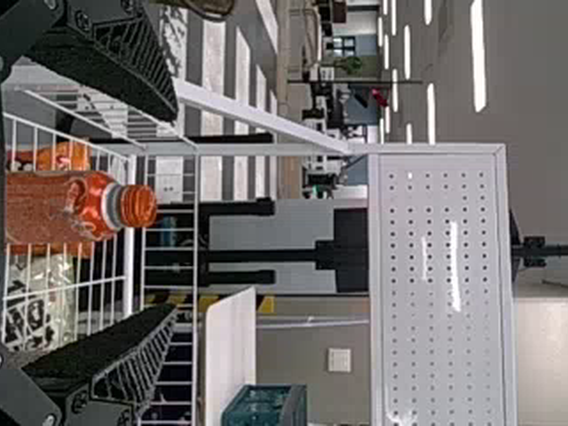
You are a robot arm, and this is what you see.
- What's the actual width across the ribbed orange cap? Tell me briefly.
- Something like 30 millimetres.
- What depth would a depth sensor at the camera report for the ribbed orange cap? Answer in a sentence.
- It's about 334 millimetres away.
